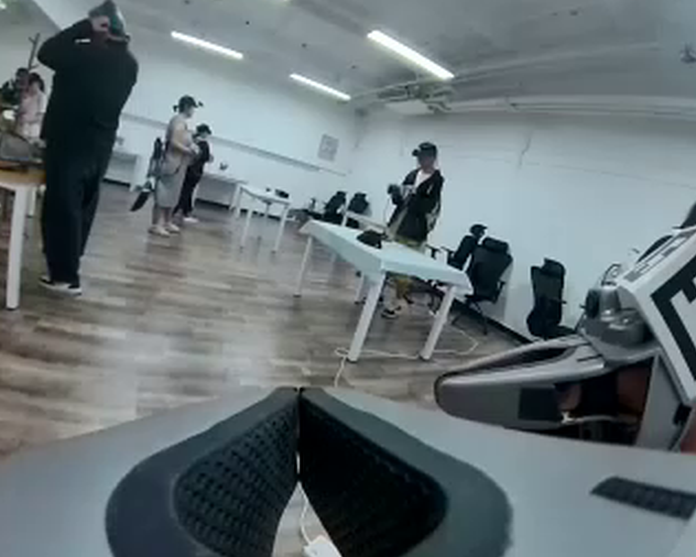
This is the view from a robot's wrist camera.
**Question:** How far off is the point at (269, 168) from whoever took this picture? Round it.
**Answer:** Around 6.4 meters.

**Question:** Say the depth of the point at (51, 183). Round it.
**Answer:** Around 1.4 meters.

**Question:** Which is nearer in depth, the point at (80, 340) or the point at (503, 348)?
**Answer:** The point at (80, 340).

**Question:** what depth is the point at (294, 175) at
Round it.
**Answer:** Around 6.6 meters.

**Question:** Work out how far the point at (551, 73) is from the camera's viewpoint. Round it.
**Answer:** Around 3.5 meters.

